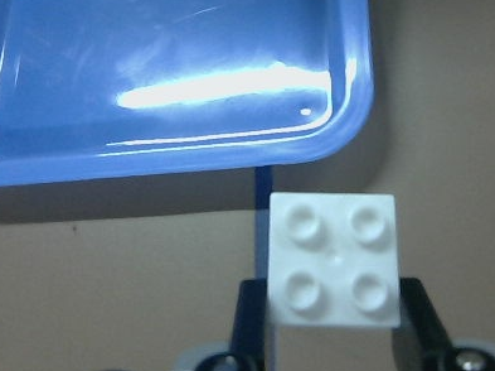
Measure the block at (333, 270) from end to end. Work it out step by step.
True span ≈ 3.1 cm
Edges: (333, 194), (333, 326)
Span in pixels = 326 − 194 = 132 px
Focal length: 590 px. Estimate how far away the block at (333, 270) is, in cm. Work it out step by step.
Depth = focal length × true span / span in pixels = 590 × 3.1 / 132 = 13.9 cm
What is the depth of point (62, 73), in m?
0.363
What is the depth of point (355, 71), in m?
0.283
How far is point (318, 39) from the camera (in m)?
0.329
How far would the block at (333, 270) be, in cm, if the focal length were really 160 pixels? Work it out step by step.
Depth = focal length × true span / span in pixels = 160 × 3.1 / 132 = 3.8 cm
